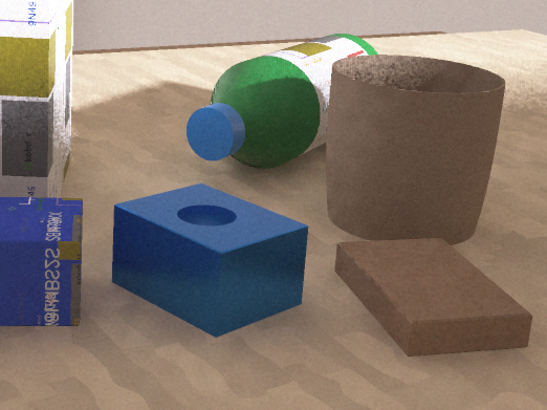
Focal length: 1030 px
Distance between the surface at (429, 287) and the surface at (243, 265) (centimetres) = 8.0 cm
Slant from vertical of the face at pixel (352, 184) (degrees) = 5 deg
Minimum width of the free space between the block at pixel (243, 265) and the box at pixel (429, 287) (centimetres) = 2.6 cm
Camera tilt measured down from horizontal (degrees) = 20 deg
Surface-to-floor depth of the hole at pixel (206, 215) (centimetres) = 0.4 cm
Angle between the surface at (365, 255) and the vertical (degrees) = 90 deg
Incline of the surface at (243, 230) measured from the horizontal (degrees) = 0 deg
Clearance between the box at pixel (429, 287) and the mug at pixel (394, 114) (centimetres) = 2.2 cm
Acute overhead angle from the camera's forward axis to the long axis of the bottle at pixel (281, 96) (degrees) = 26 deg
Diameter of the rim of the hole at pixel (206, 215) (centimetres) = 2.5 cm
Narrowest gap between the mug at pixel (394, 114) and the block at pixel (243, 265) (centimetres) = 7.8 cm
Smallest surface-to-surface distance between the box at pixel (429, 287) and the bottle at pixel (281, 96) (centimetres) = 11.0 cm
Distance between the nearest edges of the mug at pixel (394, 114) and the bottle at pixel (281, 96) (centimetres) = 3.5 cm
